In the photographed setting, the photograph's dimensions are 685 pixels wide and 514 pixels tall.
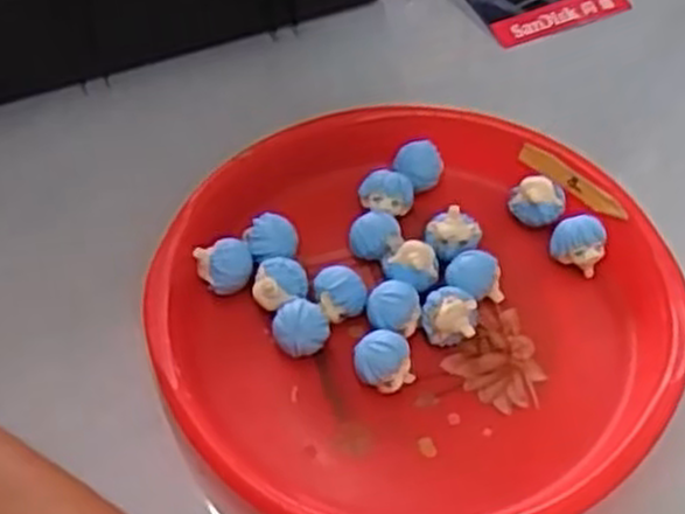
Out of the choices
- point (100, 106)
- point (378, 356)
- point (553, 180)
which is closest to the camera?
point (378, 356)

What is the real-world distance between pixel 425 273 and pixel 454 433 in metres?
0.083

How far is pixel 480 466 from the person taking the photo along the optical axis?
42.1cm

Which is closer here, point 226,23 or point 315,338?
point 315,338

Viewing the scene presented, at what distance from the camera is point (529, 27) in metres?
0.617

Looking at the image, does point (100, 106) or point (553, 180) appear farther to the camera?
point (100, 106)

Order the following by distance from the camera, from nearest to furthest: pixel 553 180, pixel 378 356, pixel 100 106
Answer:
pixel 378 356, pixel 553 180, pixel 100 106

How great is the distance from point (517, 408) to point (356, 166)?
0.554ft

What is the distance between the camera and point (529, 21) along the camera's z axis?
618 millimetres

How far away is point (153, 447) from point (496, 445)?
6.32 inches

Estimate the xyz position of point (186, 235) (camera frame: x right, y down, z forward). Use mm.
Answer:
(-81, -11, 479)

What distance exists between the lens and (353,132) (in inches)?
20.70

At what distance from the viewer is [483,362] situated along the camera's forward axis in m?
0.458

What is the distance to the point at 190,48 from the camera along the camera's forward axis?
598 mm

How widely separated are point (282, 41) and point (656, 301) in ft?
0.982

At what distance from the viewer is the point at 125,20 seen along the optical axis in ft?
1.832

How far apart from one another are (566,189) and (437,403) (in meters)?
0.142

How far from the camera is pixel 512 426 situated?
435 mm

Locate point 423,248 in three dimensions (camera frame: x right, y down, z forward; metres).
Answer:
(0.041, -0.004, 0.470)

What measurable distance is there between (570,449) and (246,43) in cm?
33.9

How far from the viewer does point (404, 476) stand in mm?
421

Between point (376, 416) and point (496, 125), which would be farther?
point (496, 125)

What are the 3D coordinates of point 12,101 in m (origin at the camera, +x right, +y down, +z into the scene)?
(-0.204, -0.096, 0.571)
